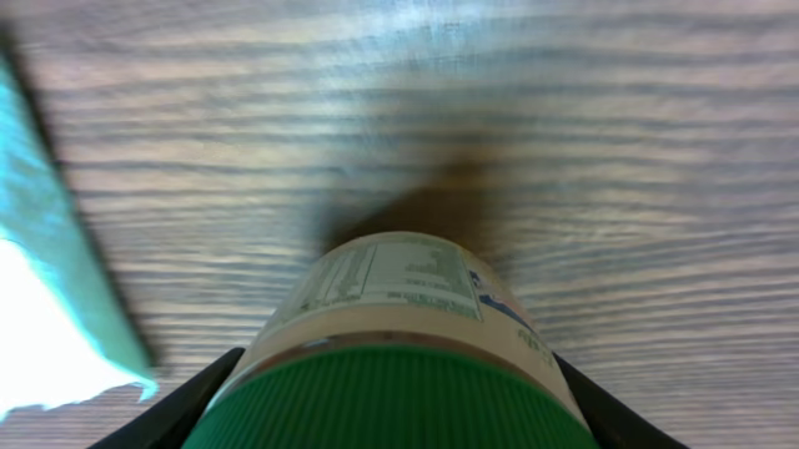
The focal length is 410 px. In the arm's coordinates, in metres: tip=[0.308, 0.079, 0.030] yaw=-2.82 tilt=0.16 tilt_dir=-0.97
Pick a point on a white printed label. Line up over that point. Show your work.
White printed label: at (397, 297)
Where the gripper would land: (401, 294)
Gap right in the image ≈ 0.002 m
Gap up in the image ≈ 0.027 m
Image right, in the arm's axes = (cos(yaw), sin(yaw)) = (cos(-2.82), sin(-2.82)) = (-0.949, -0.316)
Image up, in the arm's axes = (-sin(yaw), cos(yaw)) = (0.316, -0.949)
Move = gap right · image right + gap up · image up = 0.002 · (-0.949, -0.316) + 0.027 · (0.316, -0.949) = (0.007, -0.026) m
New position = tip + move = (0.308, 0.079) + (0.007, -0.026) = (0.315, 0.053) m
Length of the move = √(0.007² + (-0.026)²) = 0.027 m
Lined up to begin with (within 0.02 m)? 0.027 ≥ 0.02, so no
